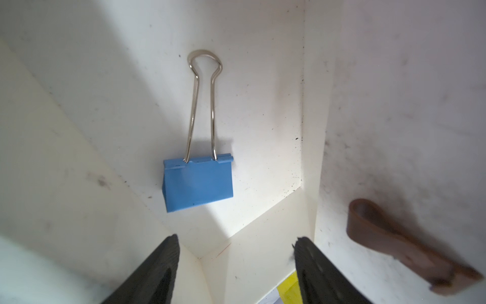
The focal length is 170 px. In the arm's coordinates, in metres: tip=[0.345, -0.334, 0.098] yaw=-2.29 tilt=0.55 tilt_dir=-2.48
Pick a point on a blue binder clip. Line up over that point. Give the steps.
Blue binder clip: at (198, 179)
Going straight down, the gripper lands at: (206, 187)
Error right in the image ≈ -0.005 m
Error up in the image ≈ 0.007 m
Image right, in the arm's axes = (cos(yaw), sin(yaw)) = (cos(-2.29), sin(-2.29)) = (-0.659, -0.752)
Image up, in the arm's axes = (-sin(yaw), cos(yaw)) = (0.752, -0.659)
Move = error right · image right + error up · image up = -0.005 · (-0.659, -0.752) + 0.007 · (0.752, -0.659) = (0.009, -0.001) m
Target = tip + move = (0.345, -0.334) + (0.009, -0.001) = (0.354, -0.335) m
Length of the move = √(0.009² + (-0.001)²) = 0.009 m
Already lined up (within 0.02 m)? 0.009 < 0.02, so yes
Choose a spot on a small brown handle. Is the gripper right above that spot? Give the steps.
Small brown handle: at (372, 229)
Going straight down, the gripper lands at: (206, 187)
Error right in the image ≈ 0.043 m
Error up in the image ≈ 0.028 m (measured parallel to the ground, though from here the point appears below the landing spot)
Image right, in the arm's axes = (cos(yaw), sin(yaw)) = (cos(-2.29), sin(-2.29)) = (-0.659, -0.752)
Image up, in the arm's axes = (-sin(yaw), cos(yaw)) = (0.752, -0.659)
Move = error right · image right + error up · image up = 0.043 · (-0.659, -0.752) + 0.028 · (0.752, -0.659) = (-0.007, -0.051) m
Target = tip + move = (0.345, -0.334) + (-0.007, -0.051) = (0.338, -0.385) m
Length of the move = √((-0.007)² + (-0.051)²) = 0.051 m
Lined up (within 0.02 m)? 0.051 ≥ 0.02, so no
